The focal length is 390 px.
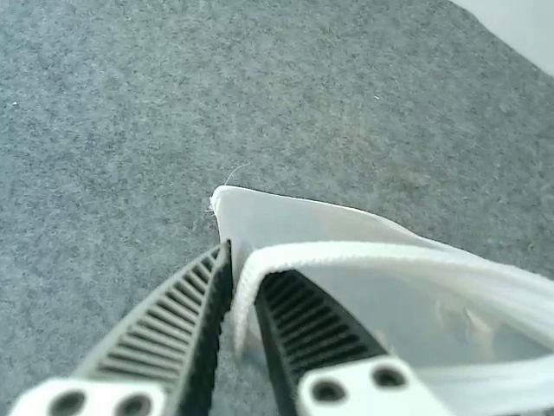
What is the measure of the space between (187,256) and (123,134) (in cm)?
10.0

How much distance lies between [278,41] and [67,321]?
25.5 cm

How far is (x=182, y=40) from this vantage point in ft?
1.01

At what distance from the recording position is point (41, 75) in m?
0.28

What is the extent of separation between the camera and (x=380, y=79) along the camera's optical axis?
1.040 ft

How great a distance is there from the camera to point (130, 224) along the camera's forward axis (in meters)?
0.27

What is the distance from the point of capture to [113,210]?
0.872 ft

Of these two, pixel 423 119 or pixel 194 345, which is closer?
pixel 194 345

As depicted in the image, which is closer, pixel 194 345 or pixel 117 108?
pixel 194 345

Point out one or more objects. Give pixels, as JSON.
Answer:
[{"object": "pale translucent pouch", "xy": [407, 303]}]

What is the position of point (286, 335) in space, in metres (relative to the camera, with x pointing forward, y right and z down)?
(0.091, 0.003, 0.029)

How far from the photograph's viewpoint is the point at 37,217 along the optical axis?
0.26 meters

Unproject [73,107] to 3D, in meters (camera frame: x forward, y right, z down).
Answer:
(0.281, -0.145, -0.074)

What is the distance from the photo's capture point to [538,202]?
307 mm

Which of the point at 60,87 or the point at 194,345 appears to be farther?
the point at 60,87

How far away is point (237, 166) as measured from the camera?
0.29 meters

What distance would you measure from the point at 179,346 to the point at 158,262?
0.18 m

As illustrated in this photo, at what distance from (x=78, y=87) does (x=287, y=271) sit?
25.1 cm
